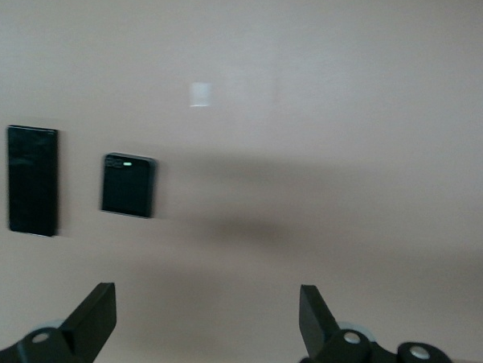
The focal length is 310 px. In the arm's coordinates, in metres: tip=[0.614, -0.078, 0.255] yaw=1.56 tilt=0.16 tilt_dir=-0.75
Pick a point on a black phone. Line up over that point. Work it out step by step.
Black phone: at (31, 145)
Where the gripper would land: (241, 179)
Gap right in the picture ≈ -0.294 m
Gap up in the picture ≈ 0.049 m
Picture right, in the arm's axes = (cos(yaw), sin(yaw)) = (cos(1.56), sin(1.56)) = (0.011, 1.000)
Picture up, in the arm's axes = (-sin(yaw), cos(yaw)) = (-1.000, 0.011)
Move = gap right × picture right + gap up × picture up = -0.294 × (0.011, 1.000) + 0.049 × (-1.000, 0.011) = (-0.052, -0.293) m
Goal = tip + move = (0.614, -0.078) + (-0.052, -0.293) = (0.562, -0.371) m
Distance to move = √((-0.052)² + (-0.293)²) = 0.298 m
Already lined up (within 0.02 m)? 0.298 ≥ 0.02, so no
